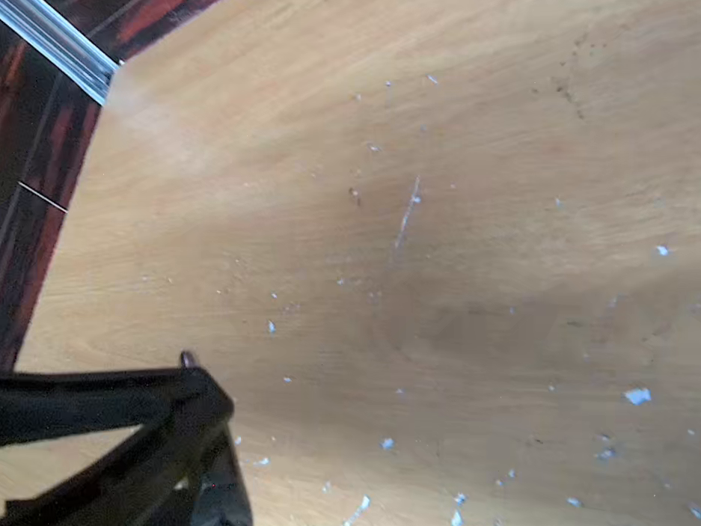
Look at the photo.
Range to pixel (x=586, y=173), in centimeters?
About 27 cm.
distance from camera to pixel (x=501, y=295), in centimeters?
Looks like 26 cm.
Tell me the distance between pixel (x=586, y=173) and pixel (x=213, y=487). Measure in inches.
Approximately 9 in.
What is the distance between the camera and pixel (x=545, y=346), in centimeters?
The depth is 24 cm.
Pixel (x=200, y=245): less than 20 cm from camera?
No.
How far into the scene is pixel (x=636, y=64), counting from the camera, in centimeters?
Around 28 cm.
